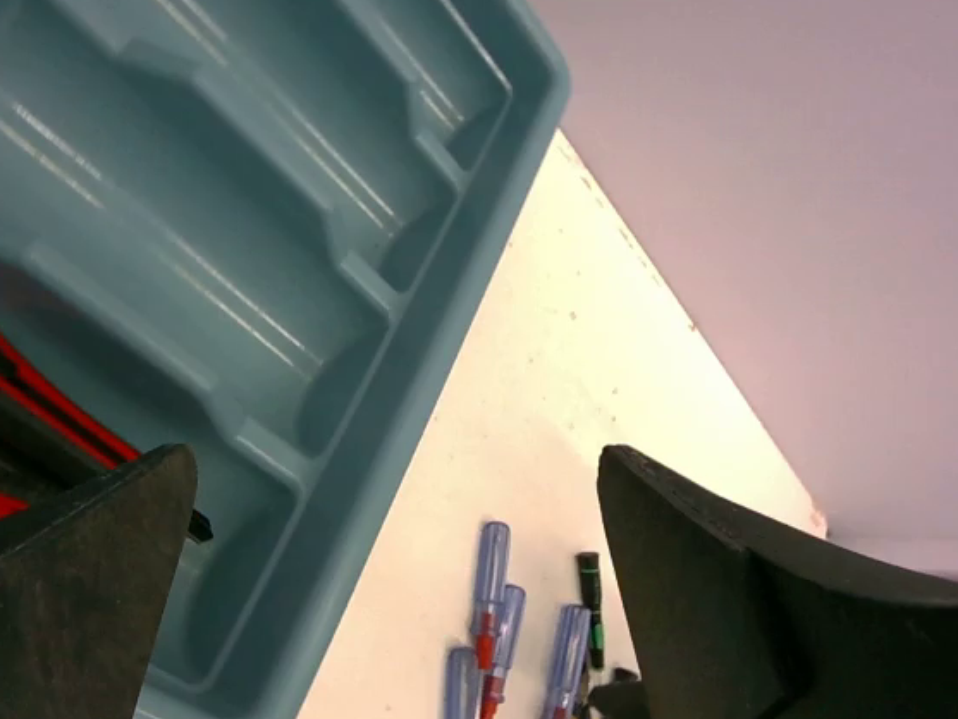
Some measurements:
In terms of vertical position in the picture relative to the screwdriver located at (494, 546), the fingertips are further up.
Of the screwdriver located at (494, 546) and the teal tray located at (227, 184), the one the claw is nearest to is the teal tray.
